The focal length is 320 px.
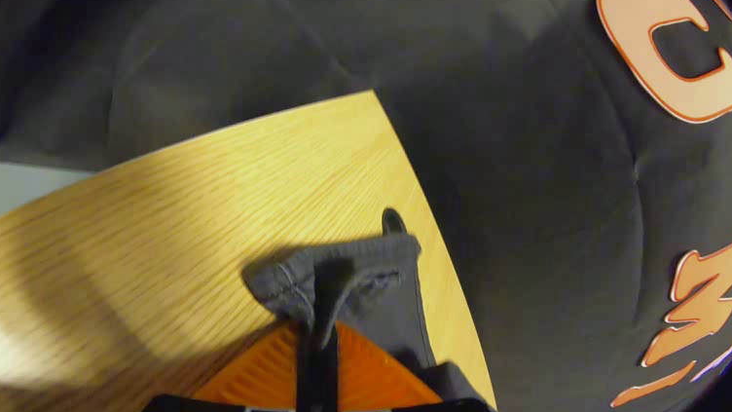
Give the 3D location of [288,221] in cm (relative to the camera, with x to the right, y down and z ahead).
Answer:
(-4.4, 1.0, 17.3)

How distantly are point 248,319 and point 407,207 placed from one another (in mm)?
285

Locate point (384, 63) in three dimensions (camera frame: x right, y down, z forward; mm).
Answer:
(39, -264, 466)

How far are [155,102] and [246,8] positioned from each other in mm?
256

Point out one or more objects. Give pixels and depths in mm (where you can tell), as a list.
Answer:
- dark grey-blue denim jeans (359,291)
- pale wooden table (134,228): 89 mm

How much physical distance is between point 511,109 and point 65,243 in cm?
53.4

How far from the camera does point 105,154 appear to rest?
535mm

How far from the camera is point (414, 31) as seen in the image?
429mm

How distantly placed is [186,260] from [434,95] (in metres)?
0.467

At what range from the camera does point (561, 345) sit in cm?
48.6

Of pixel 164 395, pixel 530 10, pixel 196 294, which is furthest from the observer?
pixel 530 10

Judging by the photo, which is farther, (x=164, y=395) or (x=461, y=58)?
(x=461, y=58)

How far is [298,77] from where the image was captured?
0.482m

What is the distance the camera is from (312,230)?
19.3cm

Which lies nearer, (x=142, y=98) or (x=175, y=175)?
(x=175, y=175)

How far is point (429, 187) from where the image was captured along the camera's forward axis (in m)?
0.537

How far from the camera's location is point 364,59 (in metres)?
0.466

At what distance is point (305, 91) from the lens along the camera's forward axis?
1.649ft
